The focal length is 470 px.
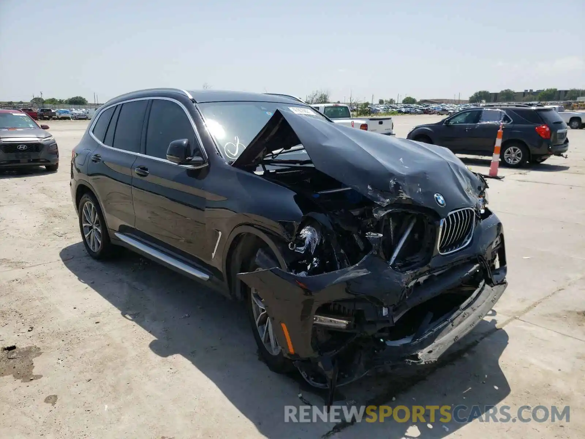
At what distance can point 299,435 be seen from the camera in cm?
275

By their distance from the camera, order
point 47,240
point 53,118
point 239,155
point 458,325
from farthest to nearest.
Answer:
point 53,118
point 47,240
point 239,155
point 458,325

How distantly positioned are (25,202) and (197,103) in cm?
659

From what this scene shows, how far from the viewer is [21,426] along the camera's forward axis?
113 inches

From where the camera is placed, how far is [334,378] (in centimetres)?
271

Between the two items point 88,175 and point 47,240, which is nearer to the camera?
point 88,175

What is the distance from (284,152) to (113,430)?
8.13 feet

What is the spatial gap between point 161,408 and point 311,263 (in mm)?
1370

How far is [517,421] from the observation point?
2.83 metres

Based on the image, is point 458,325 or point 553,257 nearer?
point 458,325

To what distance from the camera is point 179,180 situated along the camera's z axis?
13.1 feet

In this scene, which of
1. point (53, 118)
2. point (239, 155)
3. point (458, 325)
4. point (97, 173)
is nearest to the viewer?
point (458, 325)

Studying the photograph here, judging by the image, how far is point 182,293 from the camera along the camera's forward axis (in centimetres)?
479

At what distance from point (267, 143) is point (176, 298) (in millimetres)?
2088

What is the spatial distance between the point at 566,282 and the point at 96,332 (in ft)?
15.1

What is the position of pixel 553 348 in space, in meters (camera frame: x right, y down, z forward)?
(2.02, 1.00, 3.61)

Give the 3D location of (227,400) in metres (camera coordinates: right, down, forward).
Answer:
(-0.43, 1.19, 3.07)

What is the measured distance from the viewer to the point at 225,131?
400 cm

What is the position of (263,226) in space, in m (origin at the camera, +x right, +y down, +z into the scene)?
(-0.20, 0.05, 3.13)

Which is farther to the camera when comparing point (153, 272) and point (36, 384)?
point (153, 272)

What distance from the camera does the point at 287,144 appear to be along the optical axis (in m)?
3.47

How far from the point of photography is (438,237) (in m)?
2.93

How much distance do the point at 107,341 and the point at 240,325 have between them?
111 centimetres
